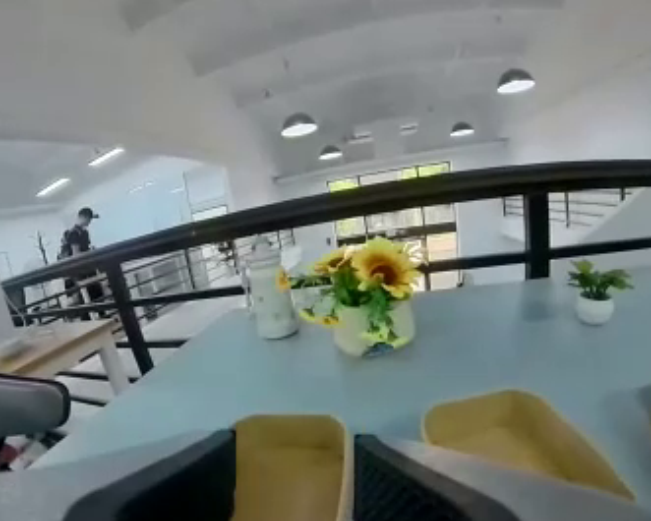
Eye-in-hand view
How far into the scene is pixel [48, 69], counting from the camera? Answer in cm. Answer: approx. 187.8 centimeters
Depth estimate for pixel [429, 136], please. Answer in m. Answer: approx. 5.773 meters
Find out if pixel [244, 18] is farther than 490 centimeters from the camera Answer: no
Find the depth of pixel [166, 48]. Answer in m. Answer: approx. 3.227 meters
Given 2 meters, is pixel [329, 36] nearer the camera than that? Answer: no
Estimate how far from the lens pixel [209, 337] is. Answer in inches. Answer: approx. 23.9 inches
